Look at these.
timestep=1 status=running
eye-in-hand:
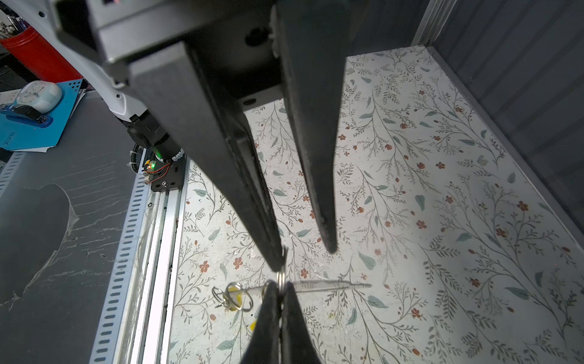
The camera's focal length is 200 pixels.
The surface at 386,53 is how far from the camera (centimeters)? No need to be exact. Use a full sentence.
The surface at 386,53 is at a depth of 63cm.
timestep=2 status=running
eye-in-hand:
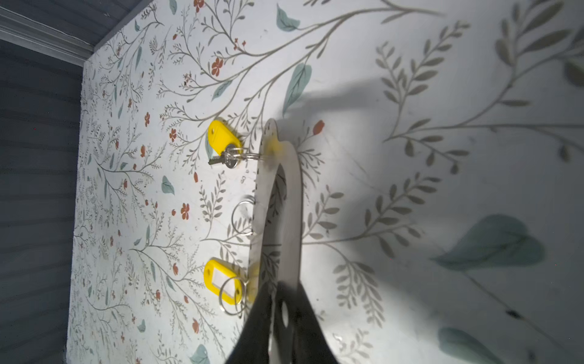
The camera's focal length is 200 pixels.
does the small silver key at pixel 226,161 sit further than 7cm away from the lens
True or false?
True
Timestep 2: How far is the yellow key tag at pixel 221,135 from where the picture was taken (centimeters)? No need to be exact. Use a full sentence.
From the look of it, the yellow key tag at pixel 221,135 is 17cm from the camera.
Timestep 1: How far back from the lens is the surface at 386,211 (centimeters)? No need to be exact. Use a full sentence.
The camera depth at the surface at 386,211 is 40cm.
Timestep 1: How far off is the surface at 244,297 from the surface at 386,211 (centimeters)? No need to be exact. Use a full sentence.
The 3D distance between the surface at 386,211 and the surface at 244,297 comes to 31cm.
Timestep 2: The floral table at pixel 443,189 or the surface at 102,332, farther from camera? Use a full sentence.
Seen from the camera, of the floral table at pixel 443,189 and the surface at 102,332 the further one is the surface at 102,332.
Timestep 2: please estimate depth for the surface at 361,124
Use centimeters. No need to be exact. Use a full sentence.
The distance between the camera and the surface at 361,124 comes out to 11cm.
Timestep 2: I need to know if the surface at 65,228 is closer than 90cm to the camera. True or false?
True
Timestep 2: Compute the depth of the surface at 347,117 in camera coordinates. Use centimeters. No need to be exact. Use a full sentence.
From the lens, the surface at 347,117 is about 11cm away.
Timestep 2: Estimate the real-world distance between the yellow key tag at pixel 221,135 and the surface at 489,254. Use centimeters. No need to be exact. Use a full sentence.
Measured in 3D, the distance from the yellow key tag at pixel 221,135 to the surface at 489,254 is 17cm.
